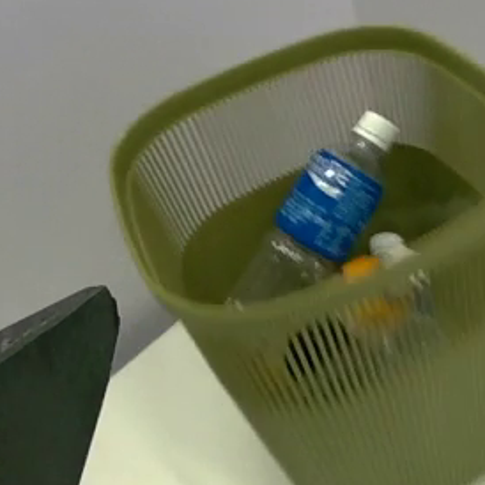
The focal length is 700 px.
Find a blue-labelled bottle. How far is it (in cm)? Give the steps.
Position in the image: (330, 204)
Endpoints: (287, 198), (356, 238)
Span in the image = sqrt((356 - 287)^2 + (238 - 198)^2) = 80 px
Physical span: about 6.1 cm
Depth = focal length * physical span / span in the image = 700 * 6.1 / 80 = 53.4 cm
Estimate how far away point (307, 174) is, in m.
0.539
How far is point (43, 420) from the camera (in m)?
0.115
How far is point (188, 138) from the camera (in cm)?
52.5
